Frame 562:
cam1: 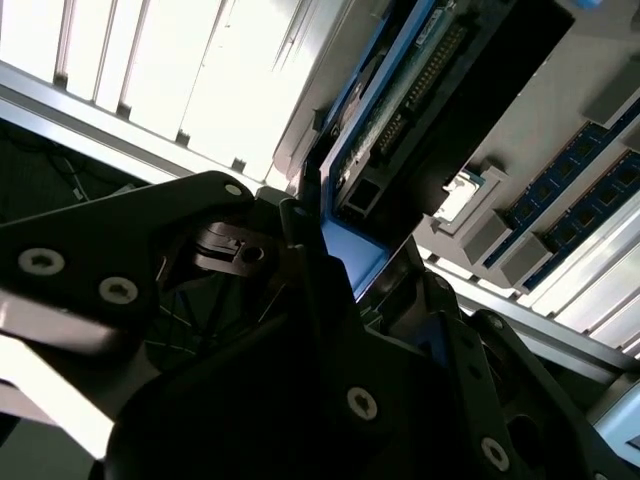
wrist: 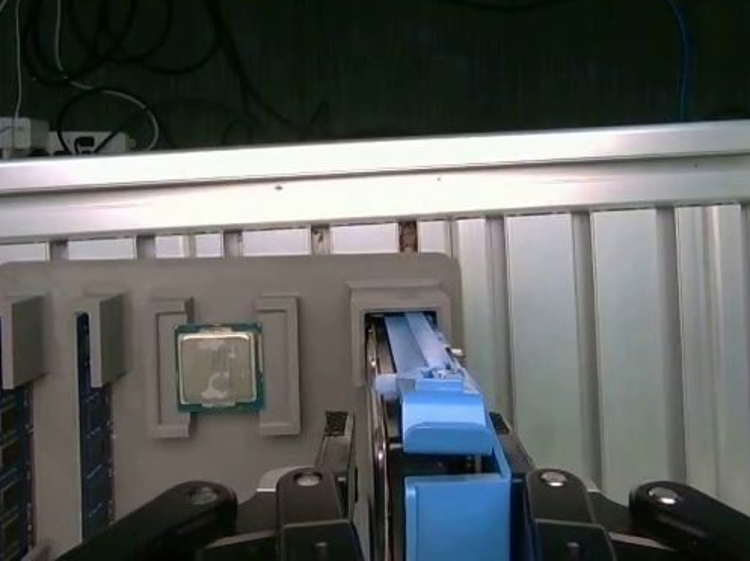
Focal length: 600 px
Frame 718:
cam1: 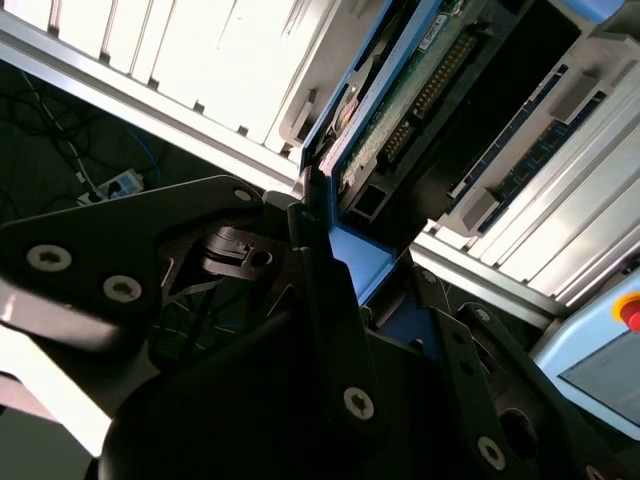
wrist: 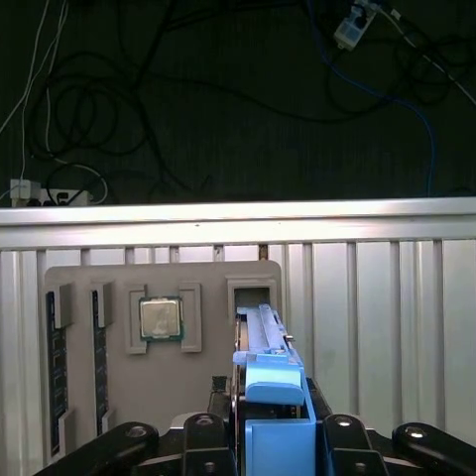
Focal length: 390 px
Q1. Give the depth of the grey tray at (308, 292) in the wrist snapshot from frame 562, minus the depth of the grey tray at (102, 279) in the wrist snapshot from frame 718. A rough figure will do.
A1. -0.08 m.

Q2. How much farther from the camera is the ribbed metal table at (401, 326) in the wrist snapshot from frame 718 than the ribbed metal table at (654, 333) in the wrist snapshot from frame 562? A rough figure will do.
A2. 0.08 m.

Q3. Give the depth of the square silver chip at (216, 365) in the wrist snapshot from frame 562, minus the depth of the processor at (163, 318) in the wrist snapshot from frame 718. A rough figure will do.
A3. -0.08 m.

